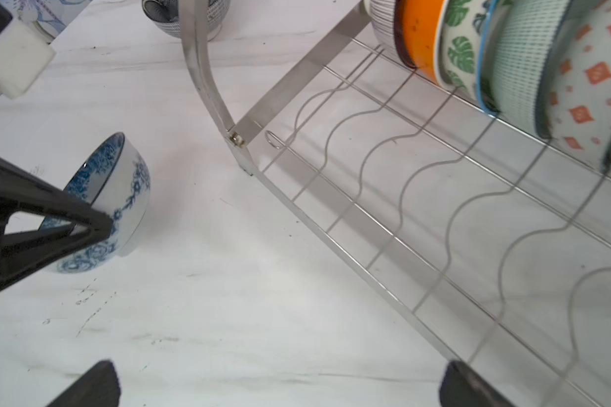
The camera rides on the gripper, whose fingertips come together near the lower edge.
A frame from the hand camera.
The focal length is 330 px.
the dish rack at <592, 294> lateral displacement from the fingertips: 22.3 cm right
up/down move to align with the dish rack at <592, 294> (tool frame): 7.6 cm down
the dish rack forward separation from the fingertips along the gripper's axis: 11.1 cm
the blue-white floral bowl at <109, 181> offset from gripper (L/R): 11.6 cm left
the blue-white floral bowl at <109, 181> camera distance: 23.5 cm
